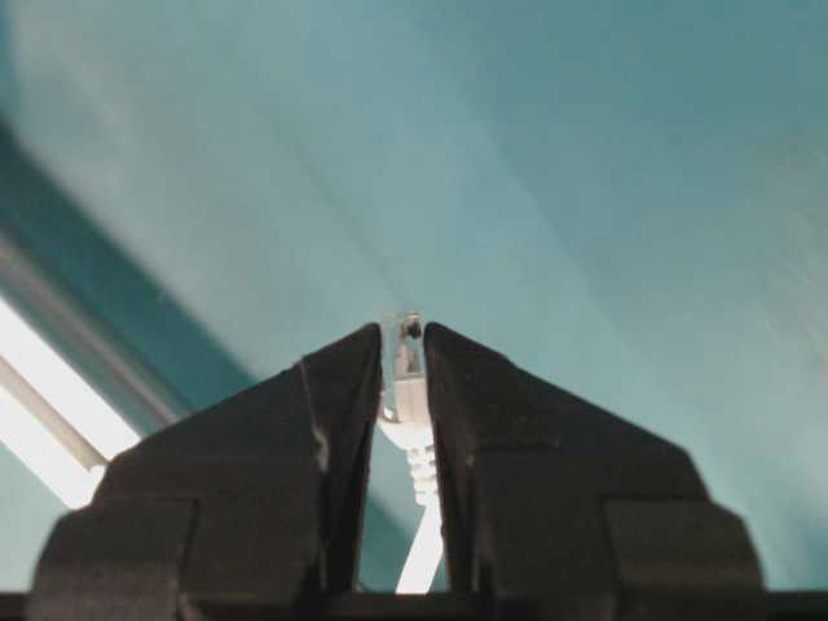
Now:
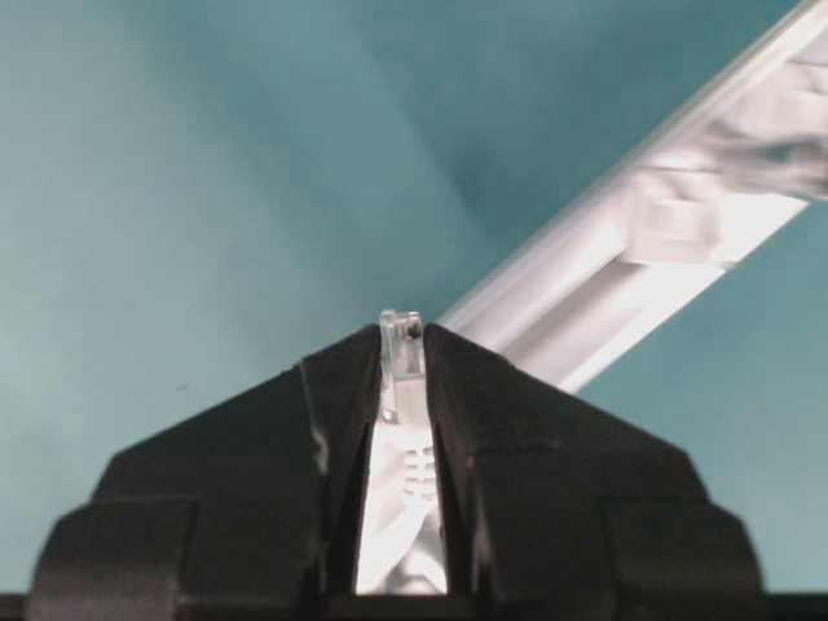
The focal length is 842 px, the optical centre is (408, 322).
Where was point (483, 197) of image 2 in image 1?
out of view
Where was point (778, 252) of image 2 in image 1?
out of view
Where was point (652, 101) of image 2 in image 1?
out of view
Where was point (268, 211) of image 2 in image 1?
out of view
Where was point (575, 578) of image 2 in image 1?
on the gripper
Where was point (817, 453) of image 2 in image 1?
[247, 44]
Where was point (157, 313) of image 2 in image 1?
out of view
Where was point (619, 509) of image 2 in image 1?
on the gripper
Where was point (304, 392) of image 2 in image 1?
on the gripper
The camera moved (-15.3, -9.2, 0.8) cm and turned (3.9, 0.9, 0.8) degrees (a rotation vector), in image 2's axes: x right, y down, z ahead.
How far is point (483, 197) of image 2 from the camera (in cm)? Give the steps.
Match in image 1: out of view, so can't triangulate
Estimated depth ≈ 21.4 cm
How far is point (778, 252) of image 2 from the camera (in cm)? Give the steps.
Match in image 1: out of view, so can't triangulate
Estimated depth ≈ 21.1 cm
